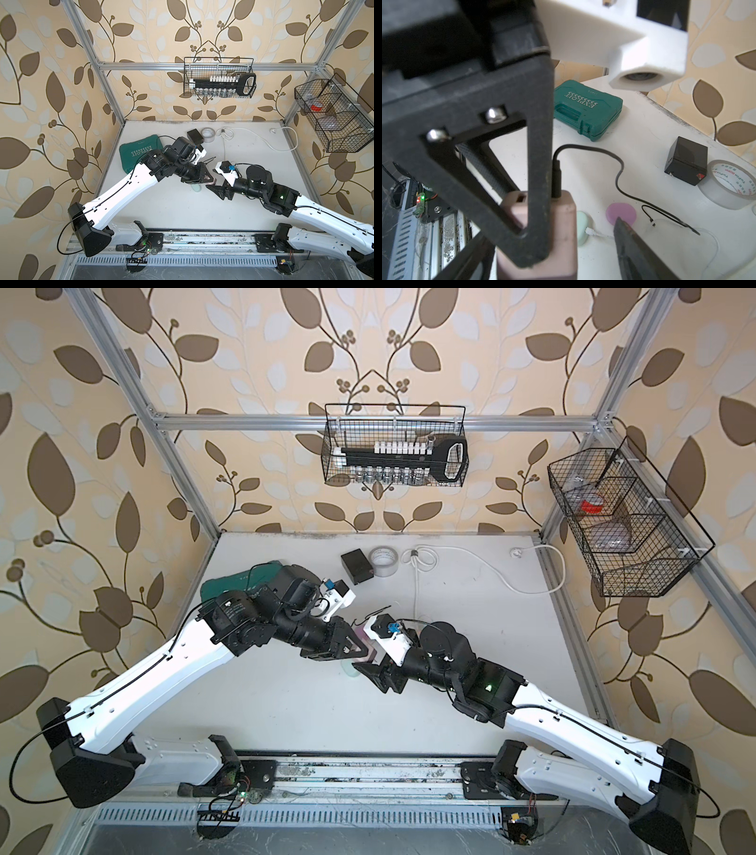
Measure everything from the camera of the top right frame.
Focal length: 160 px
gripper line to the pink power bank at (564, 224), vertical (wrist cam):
Up: 0.016 meters
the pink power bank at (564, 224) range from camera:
0.081 meters
